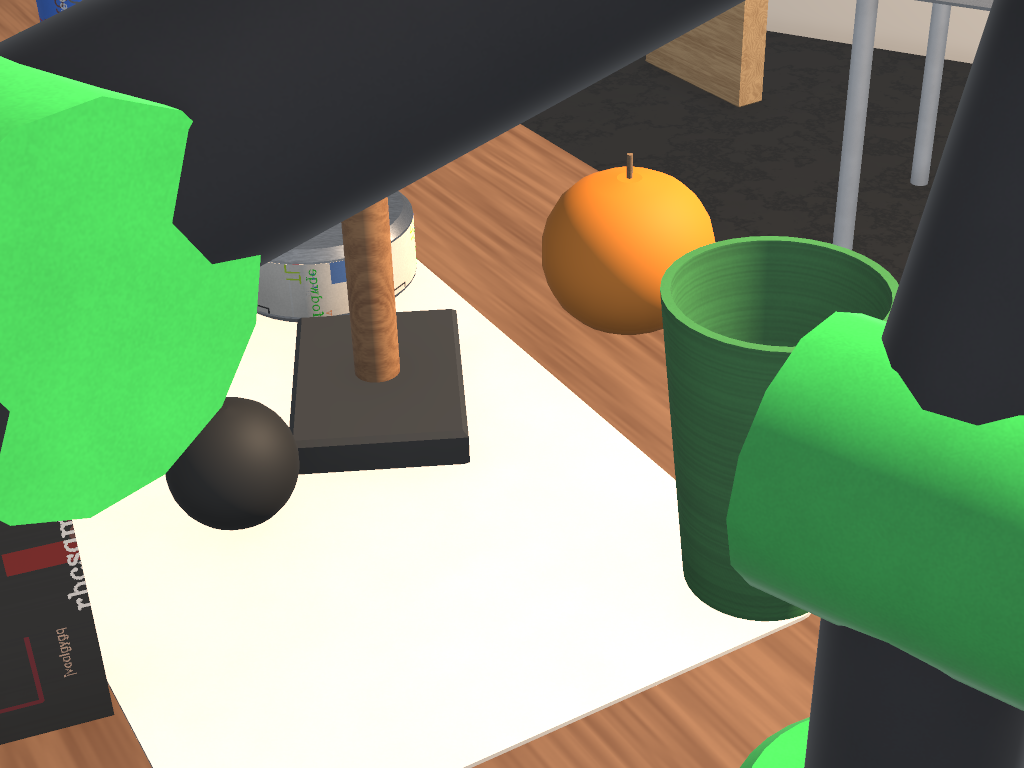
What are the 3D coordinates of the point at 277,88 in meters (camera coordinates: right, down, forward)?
(-0.035, -0.044, 0.232)

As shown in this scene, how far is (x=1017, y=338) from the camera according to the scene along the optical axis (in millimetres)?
297

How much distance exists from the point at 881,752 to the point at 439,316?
0.331 metres

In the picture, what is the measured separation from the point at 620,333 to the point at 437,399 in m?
0.094

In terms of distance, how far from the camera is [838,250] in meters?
0.476

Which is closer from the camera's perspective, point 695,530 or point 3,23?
point 695,530

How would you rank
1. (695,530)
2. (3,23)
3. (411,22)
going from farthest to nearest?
(3,23)
(695,530)
(411,22)

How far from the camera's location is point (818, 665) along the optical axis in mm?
350

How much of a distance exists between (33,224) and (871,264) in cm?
30.9

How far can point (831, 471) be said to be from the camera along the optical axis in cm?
30.9

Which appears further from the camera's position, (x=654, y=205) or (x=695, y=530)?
(x=654, y=205)

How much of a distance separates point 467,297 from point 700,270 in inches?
8.40

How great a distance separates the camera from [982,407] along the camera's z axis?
0.300 meters

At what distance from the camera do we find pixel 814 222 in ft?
7.877

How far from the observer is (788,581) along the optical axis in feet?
1.066

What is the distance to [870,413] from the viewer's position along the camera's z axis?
309 millimetres

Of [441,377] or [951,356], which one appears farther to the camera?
[441,377]

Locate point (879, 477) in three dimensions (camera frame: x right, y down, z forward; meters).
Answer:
(0.072, 0.018, 0.304)

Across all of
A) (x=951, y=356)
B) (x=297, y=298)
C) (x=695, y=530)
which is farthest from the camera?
(x=297, y=298)

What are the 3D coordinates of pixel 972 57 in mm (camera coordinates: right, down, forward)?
(876, -621, 2947)

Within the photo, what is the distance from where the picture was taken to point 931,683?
0.322 m

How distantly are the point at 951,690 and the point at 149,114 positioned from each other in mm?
202

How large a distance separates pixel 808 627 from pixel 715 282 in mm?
113
